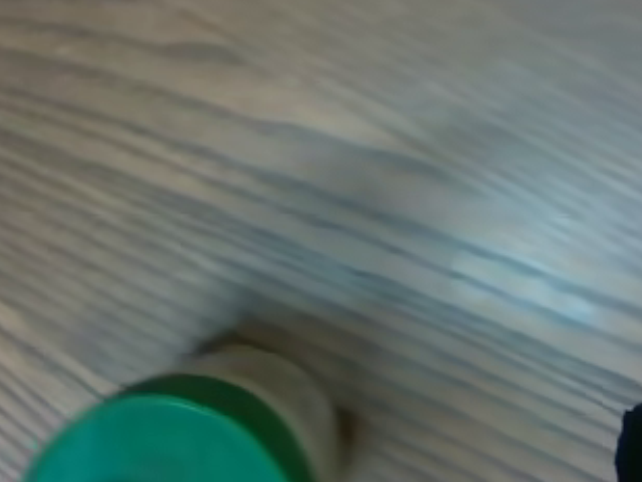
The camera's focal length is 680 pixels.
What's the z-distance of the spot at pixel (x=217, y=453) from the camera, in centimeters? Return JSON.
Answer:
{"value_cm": 14.0}
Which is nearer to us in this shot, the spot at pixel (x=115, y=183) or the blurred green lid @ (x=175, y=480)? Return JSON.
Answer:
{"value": "blurred green lid @ (x=175, y=480)"}
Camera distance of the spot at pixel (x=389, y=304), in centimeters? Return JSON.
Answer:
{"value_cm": 22.1}
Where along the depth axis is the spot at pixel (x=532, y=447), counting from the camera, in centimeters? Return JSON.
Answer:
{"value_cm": 21.6}
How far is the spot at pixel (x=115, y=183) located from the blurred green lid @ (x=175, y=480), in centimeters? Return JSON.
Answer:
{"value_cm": 12.1}
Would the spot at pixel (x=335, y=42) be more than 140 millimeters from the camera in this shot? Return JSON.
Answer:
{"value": true}
